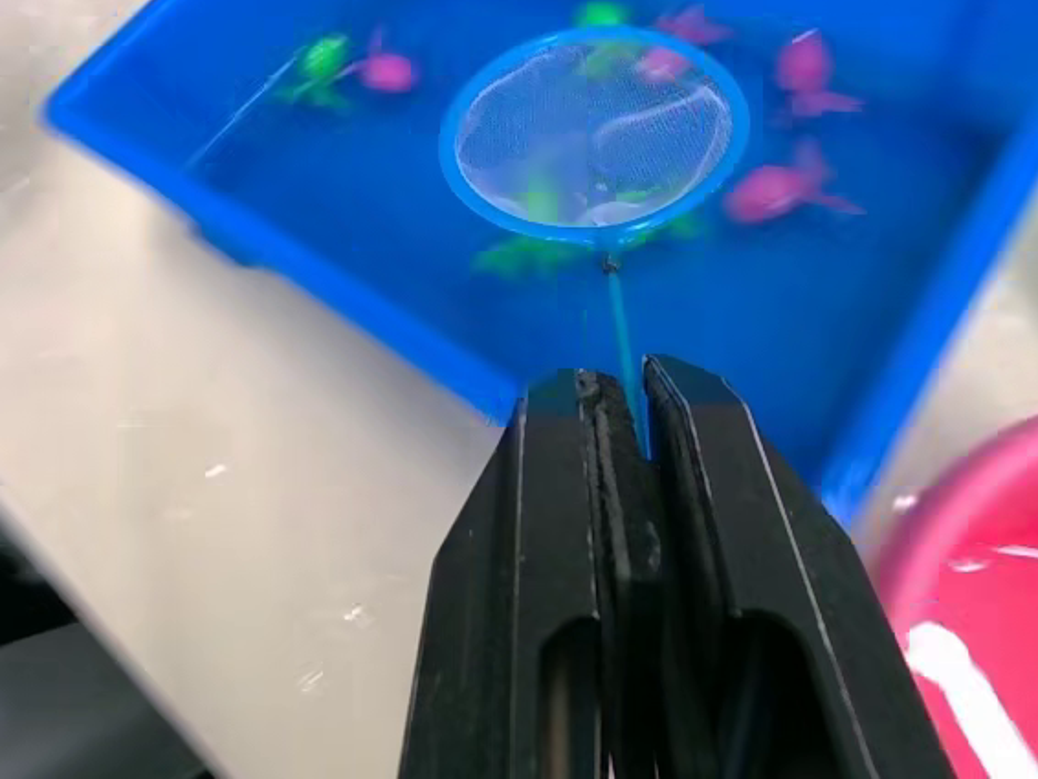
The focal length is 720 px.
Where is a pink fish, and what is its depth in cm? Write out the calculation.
Location: (804, 59)
Edges: (788, 44), (827, 110)
Apparent size = √((827 − 788)² + (110 − 44)²) = 77 px
True size ≈ 2.9 cm
Distance from the camera = focal length × true size / apparent size = 720 × 2.9 / 77 = 27.1 cm
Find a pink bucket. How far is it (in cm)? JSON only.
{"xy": [1024, 578], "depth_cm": 19.5}
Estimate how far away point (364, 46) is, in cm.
31.9
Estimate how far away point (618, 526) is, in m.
0.064
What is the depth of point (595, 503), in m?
0.065
